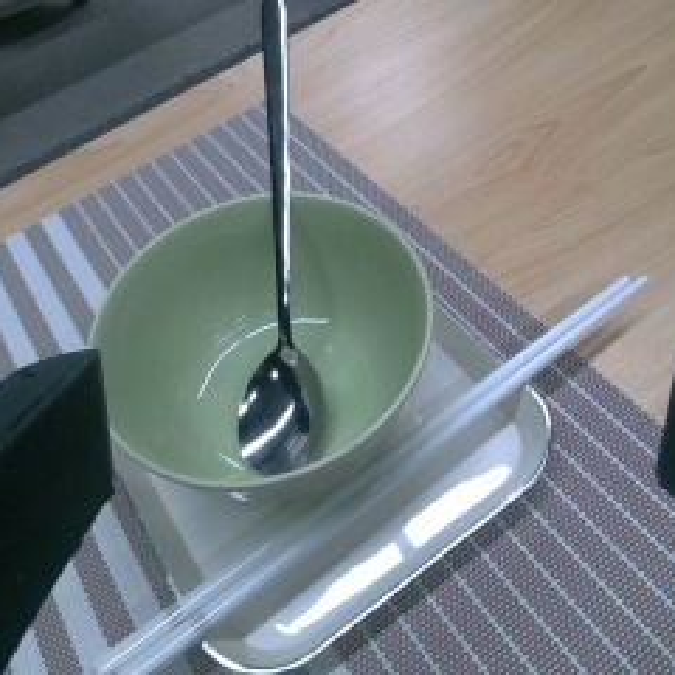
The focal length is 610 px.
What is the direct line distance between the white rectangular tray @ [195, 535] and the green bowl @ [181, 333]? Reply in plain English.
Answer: About 81mm apart.
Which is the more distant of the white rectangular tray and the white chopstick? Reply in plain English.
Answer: That would be the white rectangular tray.
